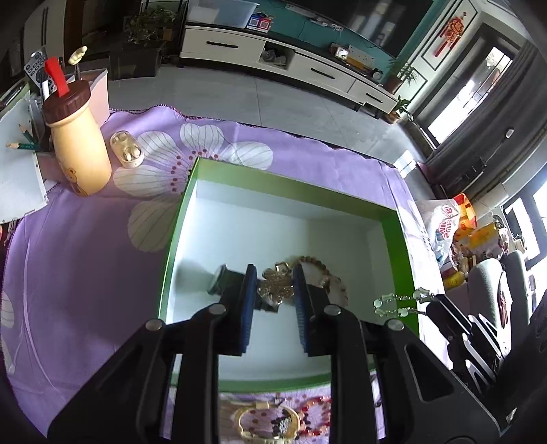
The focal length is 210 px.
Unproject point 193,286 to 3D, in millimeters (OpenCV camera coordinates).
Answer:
(-84, 74, 202)

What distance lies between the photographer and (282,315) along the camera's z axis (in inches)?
8.60

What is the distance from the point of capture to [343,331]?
65 mm

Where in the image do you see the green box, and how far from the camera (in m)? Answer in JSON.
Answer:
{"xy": [290, 185], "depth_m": 0.234}

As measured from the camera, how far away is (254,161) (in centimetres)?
32.3

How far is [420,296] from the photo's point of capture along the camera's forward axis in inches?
6.45

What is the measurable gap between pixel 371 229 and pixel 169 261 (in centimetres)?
29.0

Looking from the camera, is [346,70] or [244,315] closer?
[244,315]

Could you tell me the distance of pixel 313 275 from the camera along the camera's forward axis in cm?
25.6

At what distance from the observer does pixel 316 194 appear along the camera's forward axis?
24.7cm

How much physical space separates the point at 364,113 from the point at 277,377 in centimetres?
232.9

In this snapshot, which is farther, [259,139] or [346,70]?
[346,70]

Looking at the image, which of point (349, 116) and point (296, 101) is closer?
point (296, 101)

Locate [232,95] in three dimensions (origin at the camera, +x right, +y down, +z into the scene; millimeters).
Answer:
(-271, -796, 1199)

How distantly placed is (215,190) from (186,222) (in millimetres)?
53

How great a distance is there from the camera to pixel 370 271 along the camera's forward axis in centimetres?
29.0

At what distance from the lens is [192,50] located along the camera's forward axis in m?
1.090

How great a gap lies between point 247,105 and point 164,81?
2.091 feet
